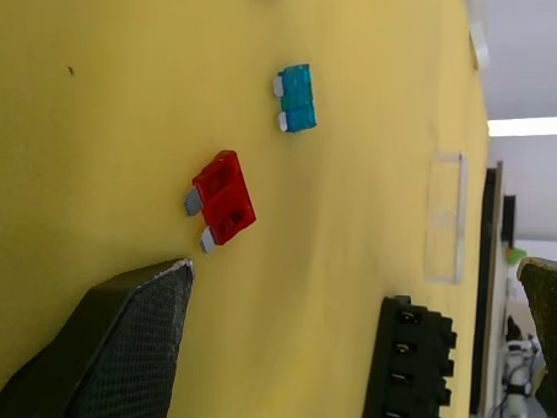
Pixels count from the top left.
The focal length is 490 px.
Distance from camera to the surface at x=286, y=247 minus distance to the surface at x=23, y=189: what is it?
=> About 70 mm.
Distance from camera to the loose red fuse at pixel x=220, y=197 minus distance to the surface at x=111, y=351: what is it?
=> About 44 mm.
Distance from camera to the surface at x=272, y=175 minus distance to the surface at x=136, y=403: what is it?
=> About 64 mm.
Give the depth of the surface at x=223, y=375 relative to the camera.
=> About 112 mm.
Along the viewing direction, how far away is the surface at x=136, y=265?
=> About 89 mm.
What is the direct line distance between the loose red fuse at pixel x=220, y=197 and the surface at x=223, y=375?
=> About 42 mm.
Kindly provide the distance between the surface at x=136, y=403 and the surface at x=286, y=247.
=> About 77 mm.
